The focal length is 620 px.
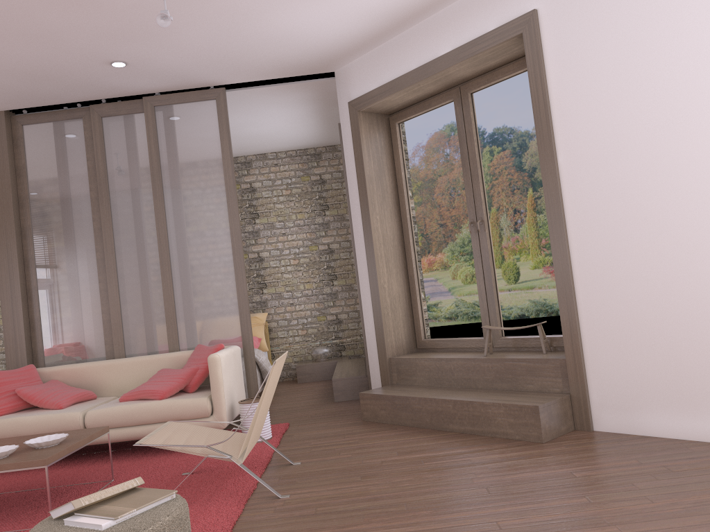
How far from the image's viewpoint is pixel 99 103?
20.1 feet

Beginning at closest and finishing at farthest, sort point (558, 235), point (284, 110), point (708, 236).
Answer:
point (708, 236) < point (558, 235) < point (284, 110)

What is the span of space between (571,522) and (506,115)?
3235 millimetres

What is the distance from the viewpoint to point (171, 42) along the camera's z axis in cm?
489

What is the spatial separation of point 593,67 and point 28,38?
13.1ft

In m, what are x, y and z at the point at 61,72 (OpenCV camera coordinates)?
(-2.48, -1.64, 5.21)

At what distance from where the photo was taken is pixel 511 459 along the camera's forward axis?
3661 mm

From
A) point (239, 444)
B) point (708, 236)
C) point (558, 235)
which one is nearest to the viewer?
point (708, 236)

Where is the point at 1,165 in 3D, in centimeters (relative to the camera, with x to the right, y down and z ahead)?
(-340, -97, 591)

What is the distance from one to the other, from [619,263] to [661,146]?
744 mm

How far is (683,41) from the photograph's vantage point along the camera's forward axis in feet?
11.5

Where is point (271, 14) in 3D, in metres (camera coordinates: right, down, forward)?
(-0.62, -1.89, 4.61)

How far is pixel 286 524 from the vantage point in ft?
9.95

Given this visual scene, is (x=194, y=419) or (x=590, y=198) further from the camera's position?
(x=194, y=419)

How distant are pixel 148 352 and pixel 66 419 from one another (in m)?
1.21

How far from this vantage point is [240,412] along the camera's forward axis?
4902mm

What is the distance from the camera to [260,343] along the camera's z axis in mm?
8299

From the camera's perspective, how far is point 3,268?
231 inches

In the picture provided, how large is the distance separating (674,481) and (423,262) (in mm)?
3047

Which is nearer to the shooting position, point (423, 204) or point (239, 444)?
point (239, 444)

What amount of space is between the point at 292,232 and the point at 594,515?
653 centimetres

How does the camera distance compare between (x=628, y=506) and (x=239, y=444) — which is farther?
(x=239, y=444)

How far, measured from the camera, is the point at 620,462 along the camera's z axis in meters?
3.36
